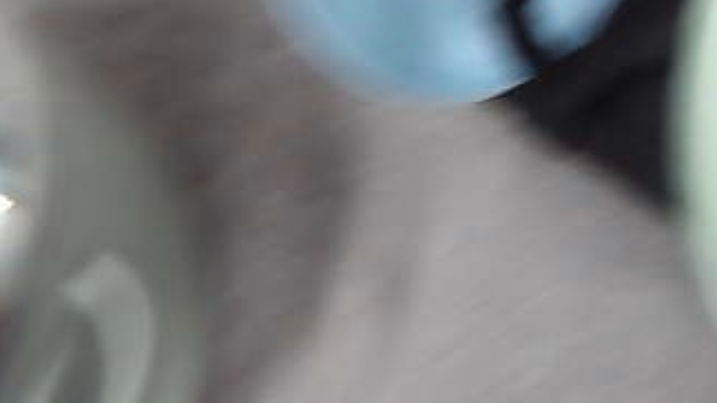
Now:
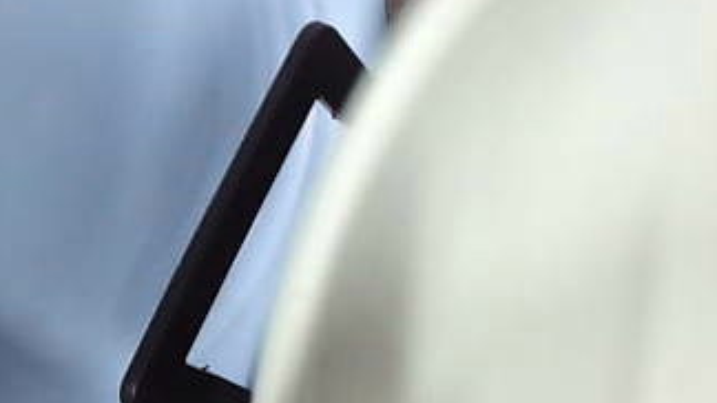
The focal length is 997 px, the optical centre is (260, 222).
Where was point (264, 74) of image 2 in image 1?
out of view
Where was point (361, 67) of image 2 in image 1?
out of view
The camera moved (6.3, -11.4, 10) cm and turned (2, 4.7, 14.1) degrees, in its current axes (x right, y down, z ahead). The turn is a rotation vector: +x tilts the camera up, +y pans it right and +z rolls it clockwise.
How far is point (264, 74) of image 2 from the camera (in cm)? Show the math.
In image 1: out of view, so can't triangulate
Depth by eye ≈ 26.7 cm
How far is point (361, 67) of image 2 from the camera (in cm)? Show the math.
In image 1: out of view, so can't triangulate
Depth by eye ≈ 26.1 cm
